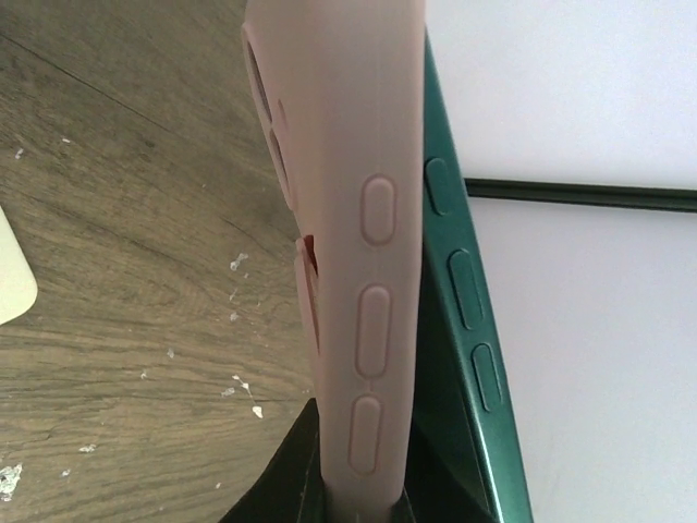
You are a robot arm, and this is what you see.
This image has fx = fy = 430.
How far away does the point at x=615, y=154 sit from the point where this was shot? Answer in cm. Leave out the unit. 64.4
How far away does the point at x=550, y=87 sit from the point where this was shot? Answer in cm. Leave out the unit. 53.8
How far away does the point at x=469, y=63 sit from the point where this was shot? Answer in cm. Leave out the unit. 53.3
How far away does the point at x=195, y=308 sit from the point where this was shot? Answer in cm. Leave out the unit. 32.4
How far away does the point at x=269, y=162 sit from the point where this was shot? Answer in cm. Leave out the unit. 37.1
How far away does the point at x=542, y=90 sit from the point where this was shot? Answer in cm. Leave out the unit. 54.9
